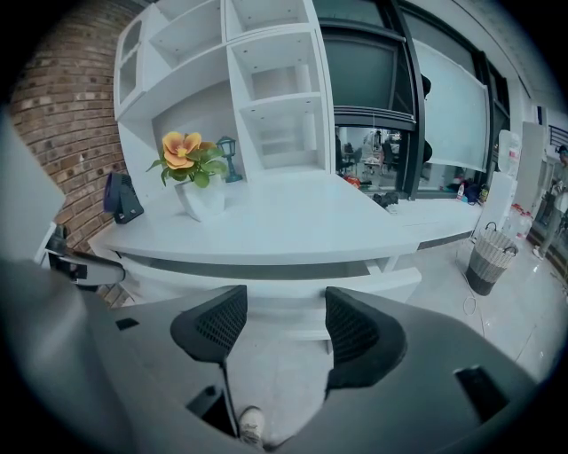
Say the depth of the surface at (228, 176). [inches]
roughly 21 inches
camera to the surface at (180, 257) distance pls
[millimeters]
roughly 140 millimeters
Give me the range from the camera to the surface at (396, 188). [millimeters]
roughly 1111 millimeters
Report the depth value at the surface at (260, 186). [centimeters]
roughly 36 centimeters
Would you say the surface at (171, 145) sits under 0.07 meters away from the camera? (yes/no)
no
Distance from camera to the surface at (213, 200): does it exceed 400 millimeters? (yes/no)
no
